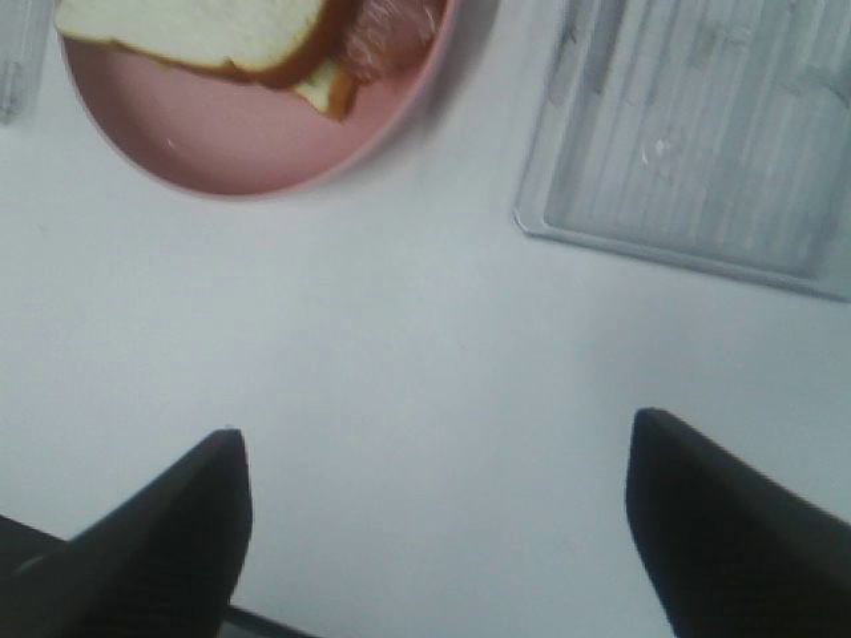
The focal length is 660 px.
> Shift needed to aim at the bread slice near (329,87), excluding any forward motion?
Left by 0.039 m and up by 0.053 m.
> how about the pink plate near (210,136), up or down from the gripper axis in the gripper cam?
Up.
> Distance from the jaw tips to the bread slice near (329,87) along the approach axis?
0.213 m.
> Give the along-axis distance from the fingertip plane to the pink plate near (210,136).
0.248 m.
